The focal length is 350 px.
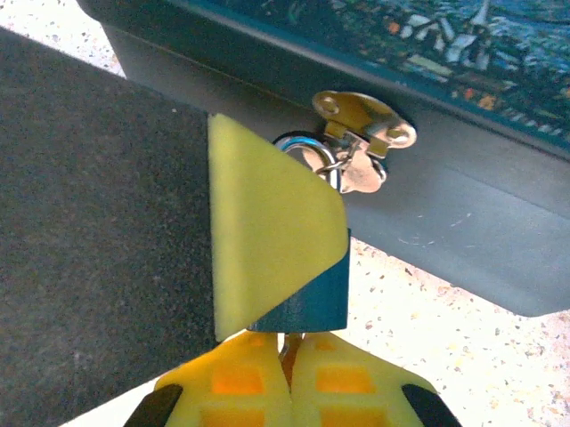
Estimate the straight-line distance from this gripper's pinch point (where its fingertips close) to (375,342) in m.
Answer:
0.077

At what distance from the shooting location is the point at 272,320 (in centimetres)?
7.7

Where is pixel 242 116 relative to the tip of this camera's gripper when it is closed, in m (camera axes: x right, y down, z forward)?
(-0.016, -0.068, 0.021)

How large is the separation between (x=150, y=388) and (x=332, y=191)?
0.140 m

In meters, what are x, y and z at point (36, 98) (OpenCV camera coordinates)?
(-0.034, -0.016, 0.047)

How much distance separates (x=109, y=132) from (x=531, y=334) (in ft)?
0.586

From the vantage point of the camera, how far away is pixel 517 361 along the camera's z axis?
0.150 metres

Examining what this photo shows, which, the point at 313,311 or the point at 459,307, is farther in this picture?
the point at 459,307

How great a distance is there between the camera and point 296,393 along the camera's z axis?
0.061 meters

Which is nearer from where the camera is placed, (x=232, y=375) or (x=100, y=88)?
(x=100, y=88)

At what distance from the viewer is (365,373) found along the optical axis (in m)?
0.069

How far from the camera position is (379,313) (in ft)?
0.518

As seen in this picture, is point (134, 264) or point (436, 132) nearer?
point (134, 264)

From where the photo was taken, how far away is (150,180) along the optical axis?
5.1cm

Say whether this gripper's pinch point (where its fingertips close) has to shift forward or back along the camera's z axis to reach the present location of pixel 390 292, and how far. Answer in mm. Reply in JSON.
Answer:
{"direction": "forward", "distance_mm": 66}

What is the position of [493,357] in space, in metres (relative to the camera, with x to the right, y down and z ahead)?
(0.091, 0.061, 0.151)

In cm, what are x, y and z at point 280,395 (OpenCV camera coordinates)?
(-0.1, 3.1, 6.1)

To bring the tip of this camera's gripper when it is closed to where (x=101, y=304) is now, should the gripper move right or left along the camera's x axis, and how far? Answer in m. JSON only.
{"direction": "left", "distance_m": 0.028}

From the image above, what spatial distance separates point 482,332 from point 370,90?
0.424 ft

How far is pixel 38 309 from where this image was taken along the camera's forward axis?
0.155 feet

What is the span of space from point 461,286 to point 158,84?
14.7cm

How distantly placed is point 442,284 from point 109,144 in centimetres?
15.1

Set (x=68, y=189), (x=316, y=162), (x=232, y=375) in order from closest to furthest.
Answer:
(x=68, y=189) → (x=232, y=375) → (x=316, y=162)

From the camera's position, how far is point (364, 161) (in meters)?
0.091

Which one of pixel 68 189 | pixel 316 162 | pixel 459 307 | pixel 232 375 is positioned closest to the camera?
pixel 68 189

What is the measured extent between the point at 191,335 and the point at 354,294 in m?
0.119

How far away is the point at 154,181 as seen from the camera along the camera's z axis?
0.167 ft
